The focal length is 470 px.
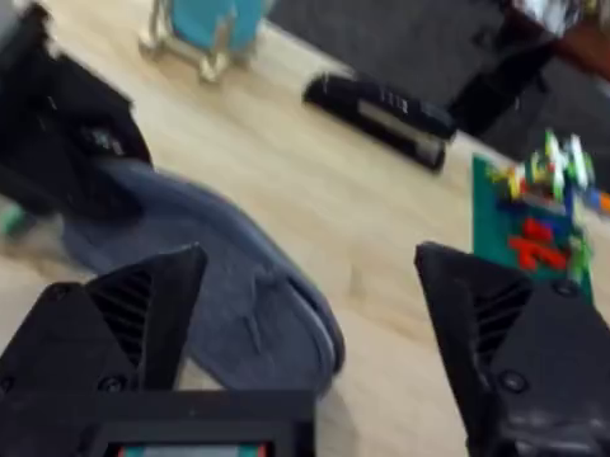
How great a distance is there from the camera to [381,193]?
19.55 inches

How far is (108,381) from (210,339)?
0.213 metres

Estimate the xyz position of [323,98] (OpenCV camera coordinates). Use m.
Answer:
(0.021, -0.147, 0.521)

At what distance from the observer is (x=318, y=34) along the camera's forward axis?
2.118 m

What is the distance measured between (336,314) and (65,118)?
0.253m

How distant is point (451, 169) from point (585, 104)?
2649 millimetres

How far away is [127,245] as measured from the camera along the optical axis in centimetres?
31.8

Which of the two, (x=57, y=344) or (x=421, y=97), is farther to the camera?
(x=421, y=97)

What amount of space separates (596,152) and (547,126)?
0.311 meters

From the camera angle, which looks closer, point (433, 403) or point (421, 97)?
point (433, 403)

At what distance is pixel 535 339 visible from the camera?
11.9 centimetres

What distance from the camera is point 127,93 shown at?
446 millimetres

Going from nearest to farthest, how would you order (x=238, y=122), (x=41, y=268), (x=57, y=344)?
(x=57, y=344) < (x=41, y=268) < (x=238, y=122)

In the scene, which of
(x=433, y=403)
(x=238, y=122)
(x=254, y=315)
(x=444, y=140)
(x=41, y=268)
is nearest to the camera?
(x=254, y=315)

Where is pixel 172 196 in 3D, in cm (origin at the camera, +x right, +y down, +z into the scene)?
(-8.6, -2.1, 30.0)

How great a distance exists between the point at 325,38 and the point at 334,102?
1.758 meters

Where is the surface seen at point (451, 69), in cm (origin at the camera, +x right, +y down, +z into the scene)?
(75.7, -82.4, 237.9)

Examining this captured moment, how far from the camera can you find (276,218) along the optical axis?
16.96 inches

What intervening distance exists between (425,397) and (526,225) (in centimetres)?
25.0

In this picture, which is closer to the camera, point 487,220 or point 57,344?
point 57,344

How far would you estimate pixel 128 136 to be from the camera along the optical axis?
303 millimetres

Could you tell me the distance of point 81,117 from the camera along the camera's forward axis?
10.95 inches

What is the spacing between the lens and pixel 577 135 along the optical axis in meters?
2.469
